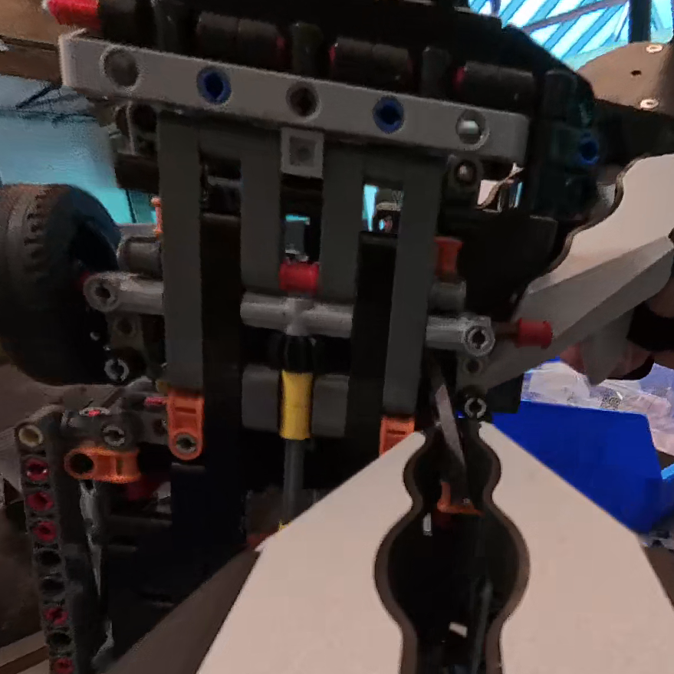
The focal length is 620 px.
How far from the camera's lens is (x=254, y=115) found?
0.133 m

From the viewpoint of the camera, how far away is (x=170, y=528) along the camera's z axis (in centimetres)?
15.1

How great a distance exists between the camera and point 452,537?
136mm

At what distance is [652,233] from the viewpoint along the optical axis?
16.6 cm

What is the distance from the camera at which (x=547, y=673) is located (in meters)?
0.063

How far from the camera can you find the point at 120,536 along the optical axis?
157 mm

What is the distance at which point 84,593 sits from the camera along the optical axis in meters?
0.156

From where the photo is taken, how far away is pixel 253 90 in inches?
5.21

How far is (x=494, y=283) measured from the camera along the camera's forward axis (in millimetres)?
153
